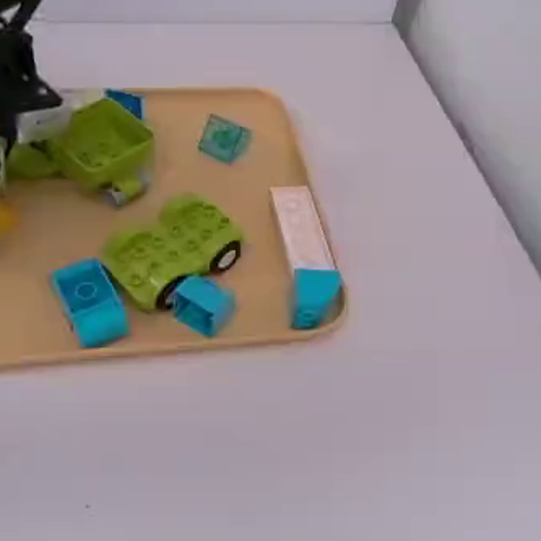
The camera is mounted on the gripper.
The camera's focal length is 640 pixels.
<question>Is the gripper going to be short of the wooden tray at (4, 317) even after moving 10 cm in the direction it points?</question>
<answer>Yes.</answer>
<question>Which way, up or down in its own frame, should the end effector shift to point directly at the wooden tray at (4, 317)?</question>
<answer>Down.</answer>
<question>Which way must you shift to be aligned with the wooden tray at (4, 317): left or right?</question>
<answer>Left.</answer>
